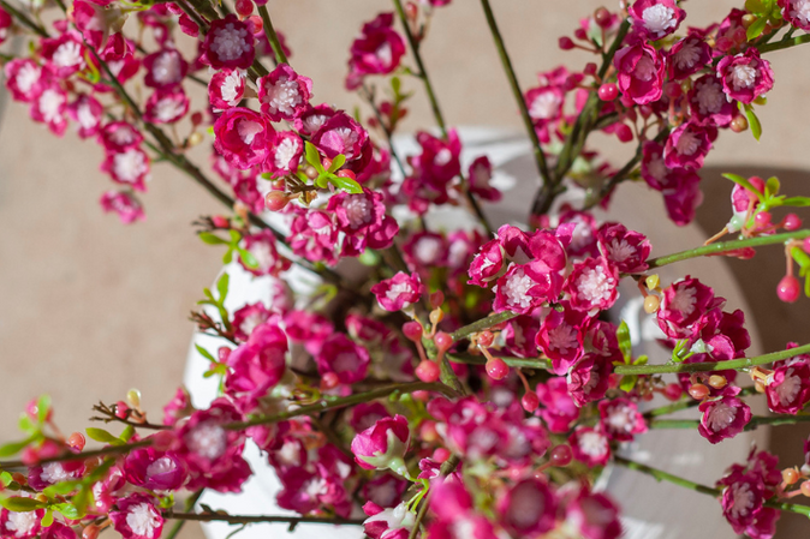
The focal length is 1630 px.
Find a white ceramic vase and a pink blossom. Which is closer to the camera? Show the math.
White ceramic vase: pixel (642, 497), depth ≈ 66.7 cm
Pink blossom: pixel (751, 495), depth ≈ 54.8 cm
Depths: 54.8 < 66.7
Closer to the camera: pink blossom
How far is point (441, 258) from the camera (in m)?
0.649
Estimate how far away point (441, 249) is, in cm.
64.9
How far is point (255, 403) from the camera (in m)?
0.480
